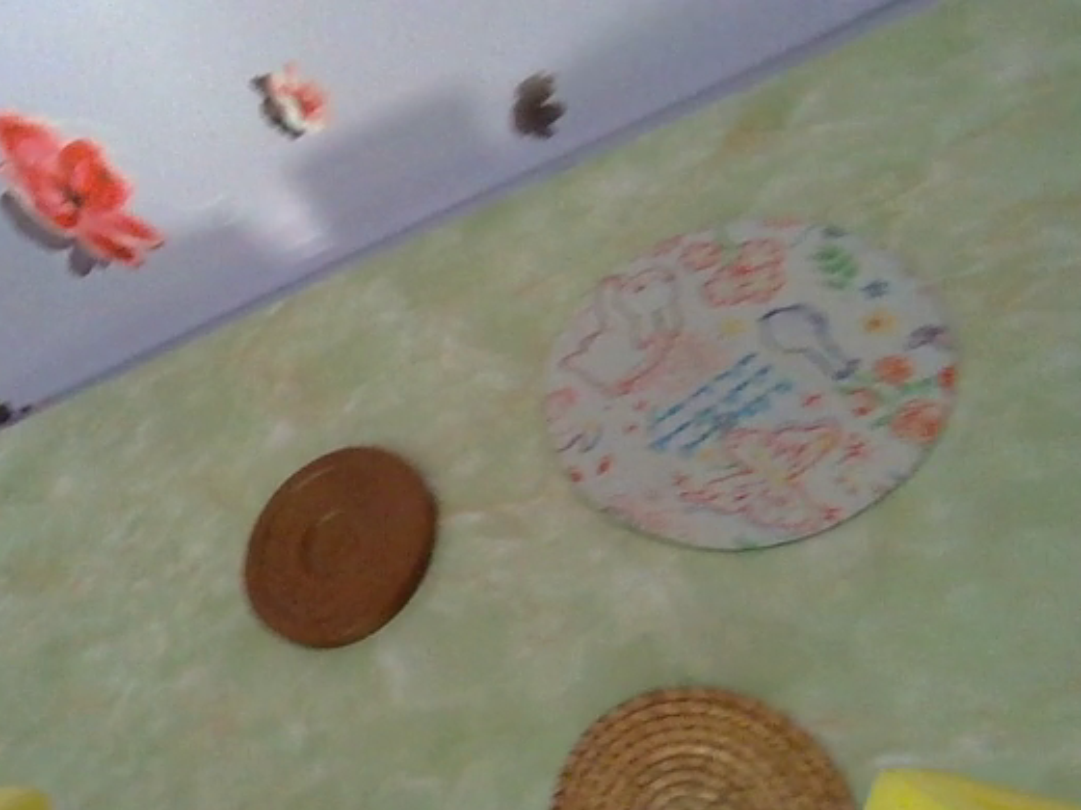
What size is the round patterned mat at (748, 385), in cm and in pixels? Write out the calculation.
Real size ≈ 17.2 cm
Endpoints: (551, 433), (952, 337)
Apparent size = √((952 − 551)² + (433 − 337)²) = 412 px
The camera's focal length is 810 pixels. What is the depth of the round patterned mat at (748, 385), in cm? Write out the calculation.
Depth = focal length × real size ÷ apparent size = 810 × 17.2 ÷ 412 = 33.8 cm
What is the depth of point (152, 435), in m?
0.540
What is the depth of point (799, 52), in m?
0.459
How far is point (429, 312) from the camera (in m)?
0.477
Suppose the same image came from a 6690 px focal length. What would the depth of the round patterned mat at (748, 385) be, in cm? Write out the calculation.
Depth = focal length × real size ÷ apparent size = 6690 × 17.2 ÷ 412 = 279.3 cm
